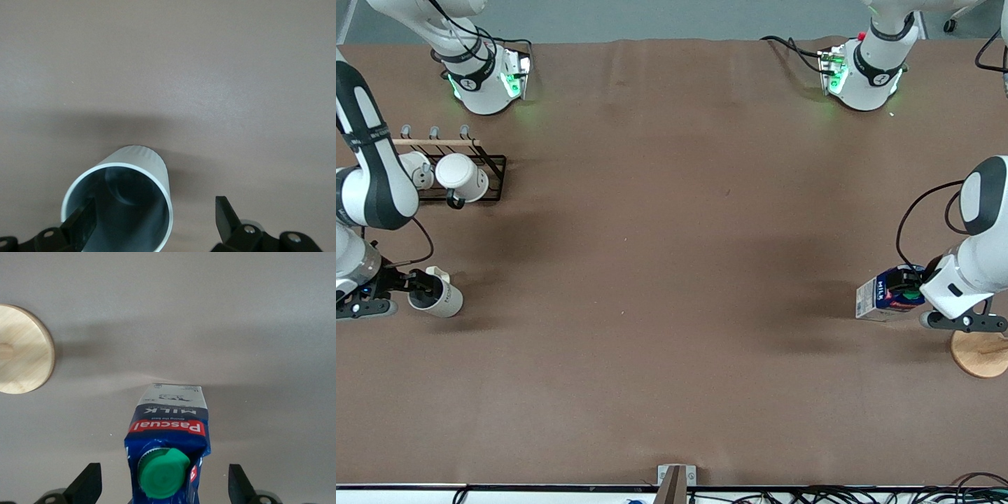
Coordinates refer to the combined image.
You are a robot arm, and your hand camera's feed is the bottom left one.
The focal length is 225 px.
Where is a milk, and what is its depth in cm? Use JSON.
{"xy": [168, 468], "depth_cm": 13.7}
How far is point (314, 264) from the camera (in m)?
0.28
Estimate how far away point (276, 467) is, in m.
0.35
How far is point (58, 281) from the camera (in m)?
0.29
